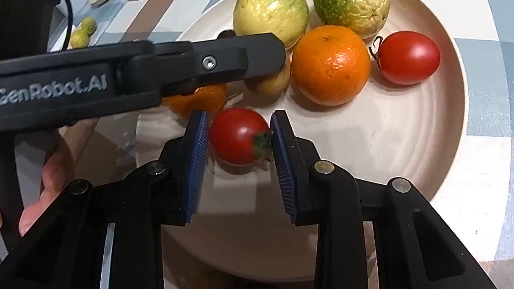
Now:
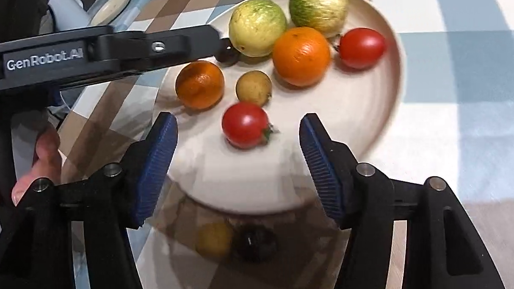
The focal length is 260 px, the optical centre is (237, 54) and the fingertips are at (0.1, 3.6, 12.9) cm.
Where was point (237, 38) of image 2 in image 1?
[244, 27]
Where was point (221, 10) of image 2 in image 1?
out of view
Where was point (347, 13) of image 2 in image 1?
[389, 8]
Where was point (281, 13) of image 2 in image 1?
out of view
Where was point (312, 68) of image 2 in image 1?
[348, 85]
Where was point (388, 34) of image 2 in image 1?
[441, 41]
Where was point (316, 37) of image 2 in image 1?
[353, 42]
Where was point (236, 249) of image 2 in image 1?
out of view
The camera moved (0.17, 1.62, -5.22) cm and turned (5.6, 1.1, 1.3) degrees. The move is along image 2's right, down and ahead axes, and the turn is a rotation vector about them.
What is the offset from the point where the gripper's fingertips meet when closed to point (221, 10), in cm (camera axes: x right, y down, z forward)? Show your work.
Same point in image 1: out of view, so can't triangulate
Depth by eye ~ 34.0 cm
Right of the camera = (x - centre x) * depth / focal length = (221 - 237) * 34.0 / 260 = -2.1 cm
Down from the camera = (y - centre y) * depth / focal length = (10 - 54) * 34.0 / 260 = -5.8 cm
Offset = (right, down, depth) - fingertips = (-2.1, -5.8, 34.0) - (0.1, 3.6, 12.9) = (-2.2, -9.4, 21.1) cm
Would the fingertips close on that exact spot? no
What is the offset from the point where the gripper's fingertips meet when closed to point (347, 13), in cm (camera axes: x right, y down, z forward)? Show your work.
Same point in image 1: (389, 8)
Lens distortion: too large to triangulate
Depth by eye ~ 20.5 cm
Right of the camera ~ 9.4 cm
Down from the camera ~ -3.5 cm
Offset = (right, down, depth) - fingertips = (9.4, -3.5, 20.5) - (0.1, 3.6, 12.9) = (9.3, -7.1, 7.6) cm
Would the fingertips close on that exact spot? no
